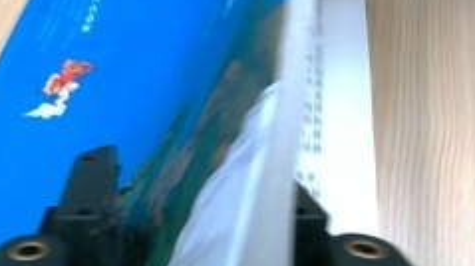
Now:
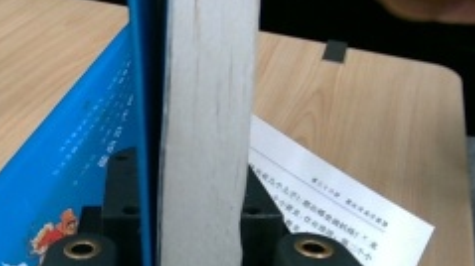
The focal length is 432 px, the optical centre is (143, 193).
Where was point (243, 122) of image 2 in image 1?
moved
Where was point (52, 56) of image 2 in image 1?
out of view
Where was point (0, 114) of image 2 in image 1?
out of view
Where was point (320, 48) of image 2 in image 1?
out of view
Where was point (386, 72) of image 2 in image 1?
out of view
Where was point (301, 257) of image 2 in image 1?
on the gripper
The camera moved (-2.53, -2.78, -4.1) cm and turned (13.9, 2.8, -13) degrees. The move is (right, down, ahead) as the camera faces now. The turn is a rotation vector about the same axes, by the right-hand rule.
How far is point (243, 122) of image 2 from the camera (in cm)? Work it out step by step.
Match in image 1: it moved, so can't triangulate
Depth by eye ≈ 7.3 cm
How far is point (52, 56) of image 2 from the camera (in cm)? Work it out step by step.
Match in image 1: out of view, so can't triangulate
Depth by eye ≈ 44.6 cm
